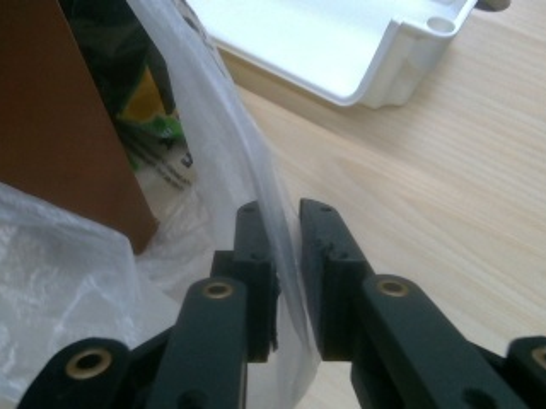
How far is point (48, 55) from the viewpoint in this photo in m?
0.09

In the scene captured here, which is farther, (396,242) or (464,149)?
(464,149)

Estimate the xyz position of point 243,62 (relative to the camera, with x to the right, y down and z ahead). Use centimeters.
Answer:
(-2.5, -11.7, 30.4)

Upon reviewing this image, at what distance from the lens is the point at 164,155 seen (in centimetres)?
25.3

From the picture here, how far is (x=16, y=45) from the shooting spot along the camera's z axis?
3.30 inches

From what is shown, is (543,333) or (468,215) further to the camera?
(468,215)

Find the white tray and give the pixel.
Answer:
[367, 51]

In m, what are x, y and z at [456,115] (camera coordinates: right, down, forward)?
(0.140, -0.069, 0.292)

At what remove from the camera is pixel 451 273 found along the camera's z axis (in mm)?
229

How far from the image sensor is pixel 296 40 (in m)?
0.32

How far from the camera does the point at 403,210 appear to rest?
248 millimetres

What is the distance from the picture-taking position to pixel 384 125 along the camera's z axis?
282 millimetres

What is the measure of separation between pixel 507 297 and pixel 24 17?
10.28 inches

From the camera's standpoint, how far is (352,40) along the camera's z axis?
0.33 meters

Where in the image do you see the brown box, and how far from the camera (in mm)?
(17, 111), 94 mm

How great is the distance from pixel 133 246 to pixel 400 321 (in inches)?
7.19

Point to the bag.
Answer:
(231, 154)

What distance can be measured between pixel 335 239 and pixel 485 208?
21.2 cm

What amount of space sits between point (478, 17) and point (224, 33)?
23.7cm

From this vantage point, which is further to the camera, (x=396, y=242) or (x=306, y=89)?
(x=306, y=89)
